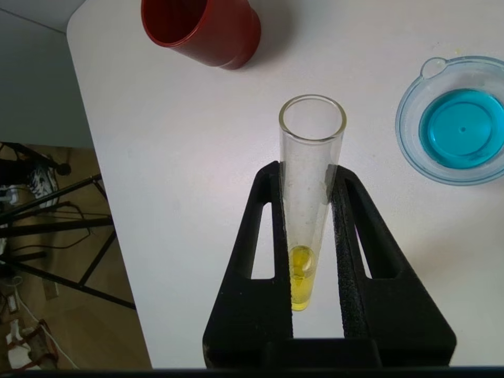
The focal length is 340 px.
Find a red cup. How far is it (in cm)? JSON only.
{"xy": [208, 29], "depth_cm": 28.4}
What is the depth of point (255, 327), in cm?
7.2
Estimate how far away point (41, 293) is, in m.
1.989
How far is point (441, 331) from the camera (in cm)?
6.9
